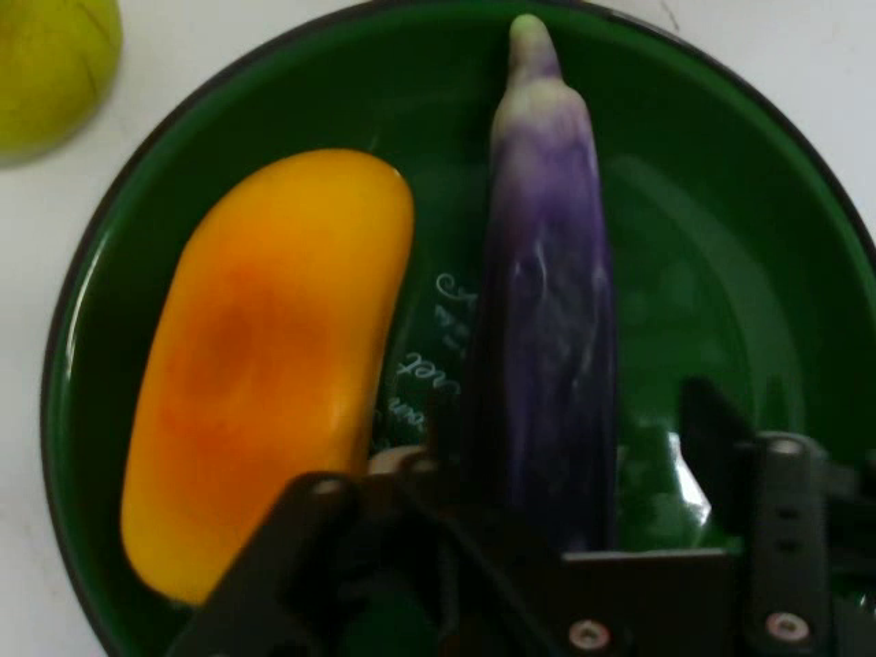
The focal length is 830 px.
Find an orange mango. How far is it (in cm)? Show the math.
Location: (260, 386)
Edge pixels: (151, 353), (374, 397)
Size in pixels = sqrt((374 - 151)^2 + (397 - 353)^2) = 227 px
Actual size ≈ 5.4 cm
Depth = focal length * actual size / size in pixels = 830 * 5.4 / 227 = 19.7 cm
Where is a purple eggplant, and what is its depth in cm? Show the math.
Location: (539, 451)
Edge pixels: (482, 283), (611, 283)
Size in pixels = 611 - 482 = 129 px
Actual size ≈ 3.2 cm
Depth = focal length * actual size / size in pixels = 830 * 3.2 / 129 = 20.6 cm
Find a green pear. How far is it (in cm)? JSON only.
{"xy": [59, 44], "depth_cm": 21.0}
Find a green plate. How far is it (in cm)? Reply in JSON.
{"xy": [746, 281], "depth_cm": 23.4}
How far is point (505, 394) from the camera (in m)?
0.200
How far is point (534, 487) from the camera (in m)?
0.195
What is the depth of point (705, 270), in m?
0.236
